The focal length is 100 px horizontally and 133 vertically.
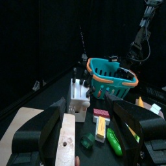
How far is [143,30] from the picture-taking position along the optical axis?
585 millimetres

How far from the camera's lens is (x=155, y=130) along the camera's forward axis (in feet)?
0.23

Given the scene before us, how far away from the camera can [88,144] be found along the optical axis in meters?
0.35

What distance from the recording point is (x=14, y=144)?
0.224 feet
